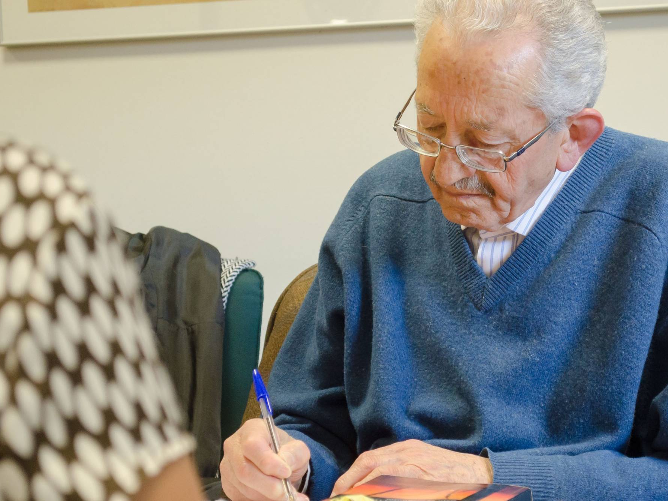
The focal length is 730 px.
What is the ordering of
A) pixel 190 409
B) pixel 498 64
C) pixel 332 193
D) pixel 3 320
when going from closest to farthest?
pixel 3 320
pixel 498 64
pixel 190 409
pixel 332 193

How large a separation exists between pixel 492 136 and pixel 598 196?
0.21 metres

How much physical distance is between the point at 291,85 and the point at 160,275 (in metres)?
0.62

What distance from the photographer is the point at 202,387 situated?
1.53m

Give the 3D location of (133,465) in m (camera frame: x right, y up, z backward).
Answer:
(-0.10, -0.11, -0.38)

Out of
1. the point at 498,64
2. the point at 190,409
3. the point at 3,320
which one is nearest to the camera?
the point at 3,320

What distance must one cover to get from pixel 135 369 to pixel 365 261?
86cm

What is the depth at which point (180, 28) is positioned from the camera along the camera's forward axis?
1.88 meters

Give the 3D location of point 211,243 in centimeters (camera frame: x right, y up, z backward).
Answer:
(-34, 2, -202)

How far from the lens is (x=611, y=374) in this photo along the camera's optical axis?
1.02m

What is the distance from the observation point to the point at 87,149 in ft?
6.82

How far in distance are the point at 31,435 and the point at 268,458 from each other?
0.65 metres

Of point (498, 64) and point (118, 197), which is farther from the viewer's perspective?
point (118, 197)

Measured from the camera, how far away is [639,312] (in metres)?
1.01

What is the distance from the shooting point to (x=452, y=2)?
100 centimetres

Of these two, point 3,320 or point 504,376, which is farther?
point 504,376

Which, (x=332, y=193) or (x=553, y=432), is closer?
(x=553, y=432)

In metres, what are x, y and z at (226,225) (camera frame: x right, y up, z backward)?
(-0.29, 0.07, -1.99)

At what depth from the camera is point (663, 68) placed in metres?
1.62

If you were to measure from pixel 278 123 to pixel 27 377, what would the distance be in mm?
1606

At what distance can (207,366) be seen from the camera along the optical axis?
59.9 inches

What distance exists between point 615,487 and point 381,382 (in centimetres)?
36

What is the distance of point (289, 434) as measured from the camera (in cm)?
116
